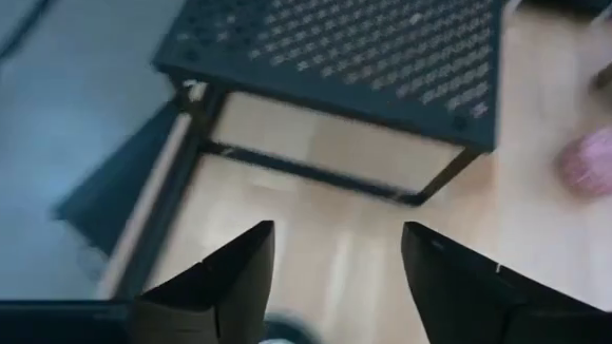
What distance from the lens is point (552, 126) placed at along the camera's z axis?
370mm

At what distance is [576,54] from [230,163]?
43.4 centimetres

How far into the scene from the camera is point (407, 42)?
0.753 feet

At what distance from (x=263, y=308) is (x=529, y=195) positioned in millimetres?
337

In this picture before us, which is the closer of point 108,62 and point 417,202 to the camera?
point 417,202

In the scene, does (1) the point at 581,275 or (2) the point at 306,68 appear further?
(1) the point at 581,275

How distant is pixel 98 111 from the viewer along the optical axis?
1.289 m

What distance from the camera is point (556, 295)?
0.062 metres

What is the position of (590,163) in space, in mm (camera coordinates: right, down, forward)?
(261, -8, 310)

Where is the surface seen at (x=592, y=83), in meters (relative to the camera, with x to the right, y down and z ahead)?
(0.334, -0.103, 0.395)

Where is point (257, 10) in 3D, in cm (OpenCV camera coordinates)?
(-3.3, -11.0, 23.2)

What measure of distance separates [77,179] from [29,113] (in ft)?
1.186

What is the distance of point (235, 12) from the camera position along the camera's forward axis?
230 millimetres

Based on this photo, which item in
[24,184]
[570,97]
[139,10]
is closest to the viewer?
[570,97]

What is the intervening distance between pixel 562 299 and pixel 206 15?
237mm

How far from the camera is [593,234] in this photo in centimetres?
32.1

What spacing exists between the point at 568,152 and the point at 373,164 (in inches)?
7.62

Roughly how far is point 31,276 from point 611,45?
1461mm

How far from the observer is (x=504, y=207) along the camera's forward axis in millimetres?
328

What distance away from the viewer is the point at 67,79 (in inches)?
52.80

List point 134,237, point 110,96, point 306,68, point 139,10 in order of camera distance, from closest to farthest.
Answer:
point 306,68 → point 134,237 → point 110,96 → point 139,10

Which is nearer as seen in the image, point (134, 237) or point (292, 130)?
point (134, 237)

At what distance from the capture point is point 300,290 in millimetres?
289
